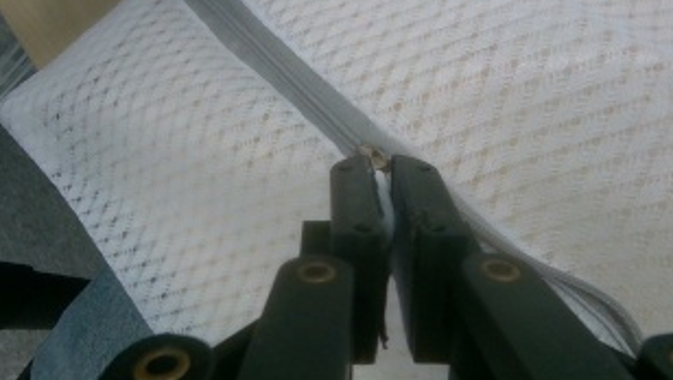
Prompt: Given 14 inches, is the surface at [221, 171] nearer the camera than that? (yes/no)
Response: Yes

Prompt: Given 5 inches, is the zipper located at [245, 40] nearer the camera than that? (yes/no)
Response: No

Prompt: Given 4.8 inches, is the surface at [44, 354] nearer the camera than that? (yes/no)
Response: No

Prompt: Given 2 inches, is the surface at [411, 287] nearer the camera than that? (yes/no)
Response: No

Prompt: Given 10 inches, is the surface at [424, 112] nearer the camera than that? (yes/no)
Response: Yes

